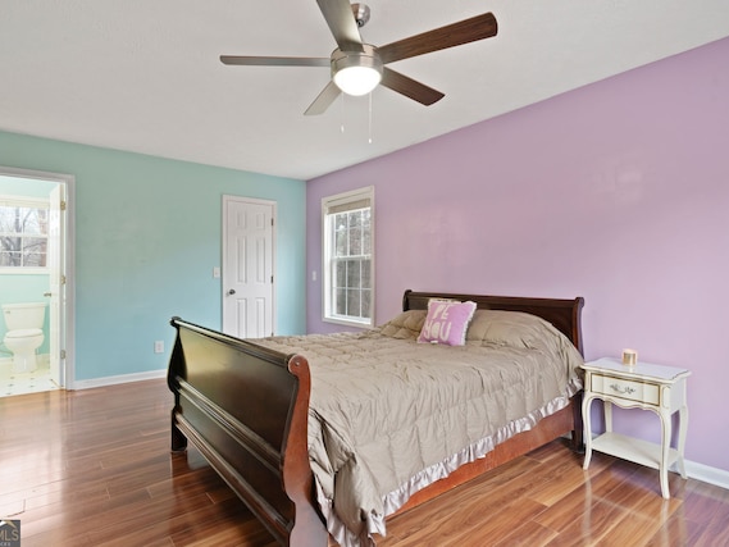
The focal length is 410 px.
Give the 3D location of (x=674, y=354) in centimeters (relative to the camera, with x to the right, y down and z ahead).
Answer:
(189, 49, 257)

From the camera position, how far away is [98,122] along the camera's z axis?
3.42 m

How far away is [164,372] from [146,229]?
5.32ft

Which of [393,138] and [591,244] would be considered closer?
[591,244]

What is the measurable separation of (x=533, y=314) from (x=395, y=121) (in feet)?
6.43

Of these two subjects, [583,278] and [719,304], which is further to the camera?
[583,278]

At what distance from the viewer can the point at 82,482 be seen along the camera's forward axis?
7.38 ft

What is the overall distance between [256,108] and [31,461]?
288 centimetres

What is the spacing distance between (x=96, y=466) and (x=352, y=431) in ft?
6.12

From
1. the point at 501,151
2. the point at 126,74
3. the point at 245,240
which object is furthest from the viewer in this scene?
the point at 245,240

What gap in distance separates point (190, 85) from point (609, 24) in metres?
2.57

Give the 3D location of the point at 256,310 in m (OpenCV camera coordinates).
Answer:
(-1.43, 0.49, 5.32)

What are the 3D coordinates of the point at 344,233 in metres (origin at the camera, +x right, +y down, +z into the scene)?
(-0.27, -0.52, 5.24)

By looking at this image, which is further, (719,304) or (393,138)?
(393,138)

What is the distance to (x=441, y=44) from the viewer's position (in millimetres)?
1766

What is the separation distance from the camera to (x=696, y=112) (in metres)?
2.48

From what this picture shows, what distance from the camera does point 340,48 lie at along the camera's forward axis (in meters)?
1.83

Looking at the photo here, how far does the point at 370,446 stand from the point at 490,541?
73 cm

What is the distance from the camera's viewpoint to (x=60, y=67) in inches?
98.6

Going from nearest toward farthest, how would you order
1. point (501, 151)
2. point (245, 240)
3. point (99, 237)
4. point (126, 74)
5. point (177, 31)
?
1. point (177, 31)
2. point (126, 74)
3. point (501, 151)
4. point (99, 237)
5. point (245, 240)

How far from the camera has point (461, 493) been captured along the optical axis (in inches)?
88.2

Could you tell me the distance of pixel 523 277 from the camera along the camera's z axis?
130 inches

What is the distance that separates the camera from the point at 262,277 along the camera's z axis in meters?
5.37
